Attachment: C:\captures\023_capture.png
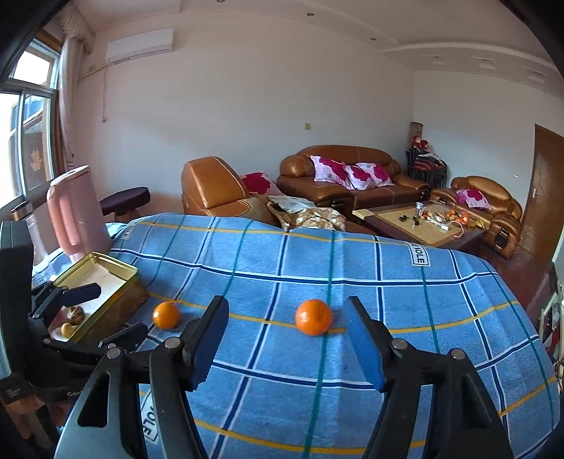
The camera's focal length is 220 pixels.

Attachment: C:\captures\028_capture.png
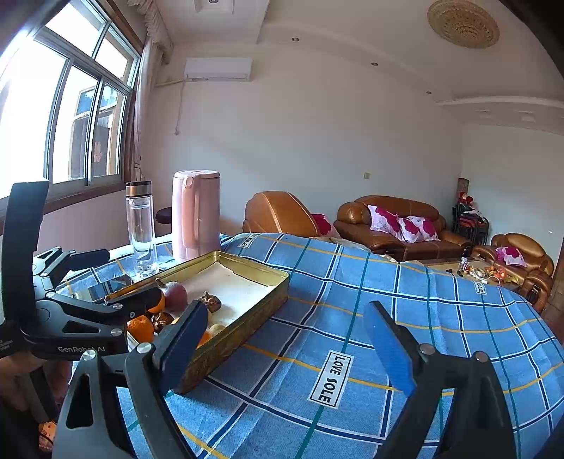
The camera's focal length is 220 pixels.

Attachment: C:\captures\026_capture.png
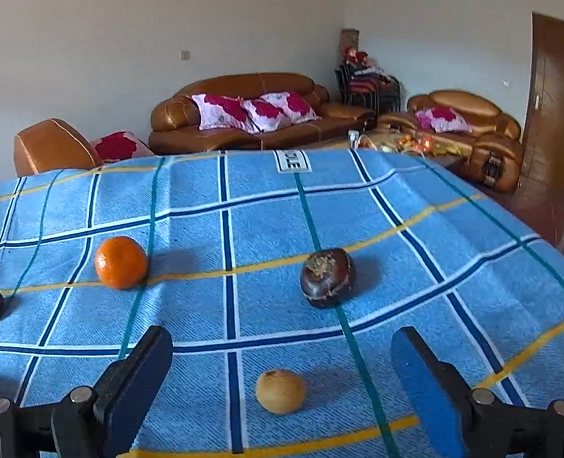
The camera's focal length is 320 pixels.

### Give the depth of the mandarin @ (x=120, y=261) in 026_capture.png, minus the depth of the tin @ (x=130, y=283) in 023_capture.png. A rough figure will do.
-0.04m

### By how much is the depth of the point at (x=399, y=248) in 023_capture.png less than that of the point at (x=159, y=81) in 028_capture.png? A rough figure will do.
1.42m

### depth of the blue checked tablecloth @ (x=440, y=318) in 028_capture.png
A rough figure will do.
0.33m

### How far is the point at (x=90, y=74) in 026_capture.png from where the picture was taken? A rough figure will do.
1.94m

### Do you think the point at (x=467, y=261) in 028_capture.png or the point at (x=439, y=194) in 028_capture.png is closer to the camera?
the point at (x=467, y=261) in 028_capture.png

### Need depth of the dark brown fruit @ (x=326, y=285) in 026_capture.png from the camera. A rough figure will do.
0.21m

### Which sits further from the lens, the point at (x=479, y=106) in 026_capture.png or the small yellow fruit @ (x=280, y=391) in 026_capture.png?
the point at (x=479, y=106) in 026_capture.png

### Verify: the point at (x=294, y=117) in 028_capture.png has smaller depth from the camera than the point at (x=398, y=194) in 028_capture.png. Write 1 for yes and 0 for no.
1

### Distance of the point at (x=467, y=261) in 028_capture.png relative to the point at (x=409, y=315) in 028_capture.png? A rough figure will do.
1.70m

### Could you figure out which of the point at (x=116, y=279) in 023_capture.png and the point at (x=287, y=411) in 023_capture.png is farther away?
the point at (x=116, y=279) in 023_capture.png

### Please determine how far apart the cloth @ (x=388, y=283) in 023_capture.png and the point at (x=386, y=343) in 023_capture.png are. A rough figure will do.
0.25m

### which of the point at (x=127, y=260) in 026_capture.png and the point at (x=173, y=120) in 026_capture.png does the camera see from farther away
the point at (x=173, y=120) in 026_capture.png

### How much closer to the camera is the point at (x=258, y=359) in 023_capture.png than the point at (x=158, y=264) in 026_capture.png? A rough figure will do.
0.04m

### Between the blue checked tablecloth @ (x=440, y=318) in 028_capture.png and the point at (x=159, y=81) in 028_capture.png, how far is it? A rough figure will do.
3.15m

